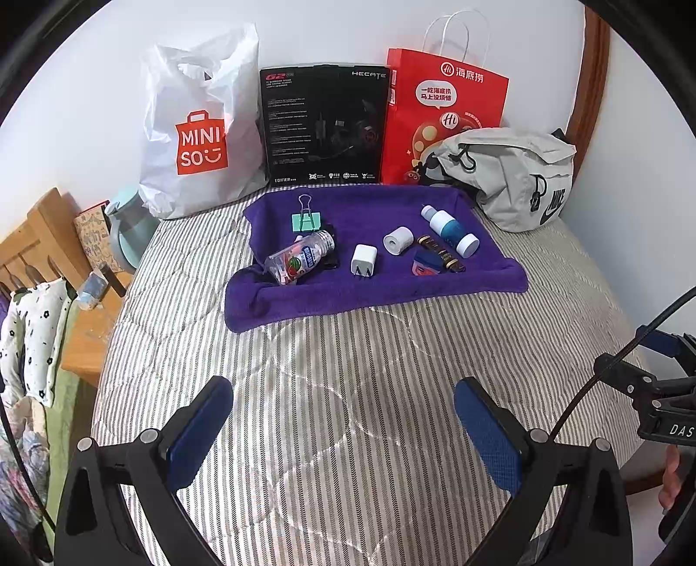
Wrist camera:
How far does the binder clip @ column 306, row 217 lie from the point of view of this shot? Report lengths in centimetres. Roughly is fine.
38 centimetres
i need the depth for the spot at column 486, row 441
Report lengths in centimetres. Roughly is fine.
8 centimetres
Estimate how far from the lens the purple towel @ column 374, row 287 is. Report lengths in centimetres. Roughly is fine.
29 centimetres
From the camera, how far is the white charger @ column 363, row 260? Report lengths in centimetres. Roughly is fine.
31 centimetres
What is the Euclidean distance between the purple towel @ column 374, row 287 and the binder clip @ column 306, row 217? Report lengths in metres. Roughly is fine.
0.16 metres
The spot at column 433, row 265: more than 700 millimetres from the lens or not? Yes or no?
No
